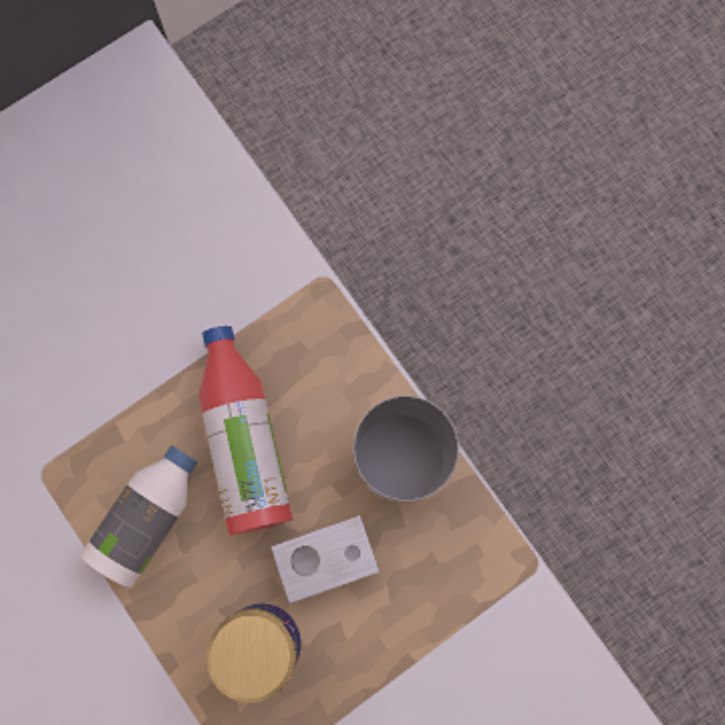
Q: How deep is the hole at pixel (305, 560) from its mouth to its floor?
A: 0.03 m
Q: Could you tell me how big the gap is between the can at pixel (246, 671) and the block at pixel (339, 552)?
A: 0.01 m
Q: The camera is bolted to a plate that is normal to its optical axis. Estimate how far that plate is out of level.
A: 11 deg
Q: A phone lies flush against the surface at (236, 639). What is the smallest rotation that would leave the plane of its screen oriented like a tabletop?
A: 0 deg
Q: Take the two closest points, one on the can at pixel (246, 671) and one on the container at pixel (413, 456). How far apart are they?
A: 0.14 m
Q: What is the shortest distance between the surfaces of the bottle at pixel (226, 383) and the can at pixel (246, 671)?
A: 0.07 m
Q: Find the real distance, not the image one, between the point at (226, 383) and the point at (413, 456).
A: 0.20 m
